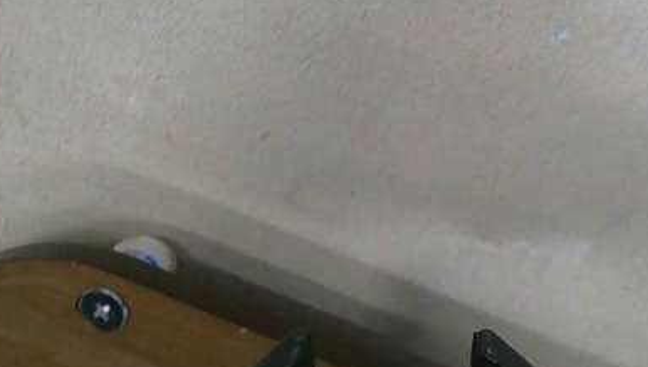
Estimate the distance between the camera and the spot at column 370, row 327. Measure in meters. Approximately 0.192 m
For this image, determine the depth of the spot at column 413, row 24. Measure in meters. Approximately 0.161 m
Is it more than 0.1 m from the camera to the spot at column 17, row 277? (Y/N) Y
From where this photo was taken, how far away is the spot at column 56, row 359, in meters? Approximately 0.186 m
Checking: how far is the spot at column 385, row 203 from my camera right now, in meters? Approximately 0.178 m
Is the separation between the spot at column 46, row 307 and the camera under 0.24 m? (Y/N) Y
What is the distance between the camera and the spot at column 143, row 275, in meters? Approximately 0.177 m
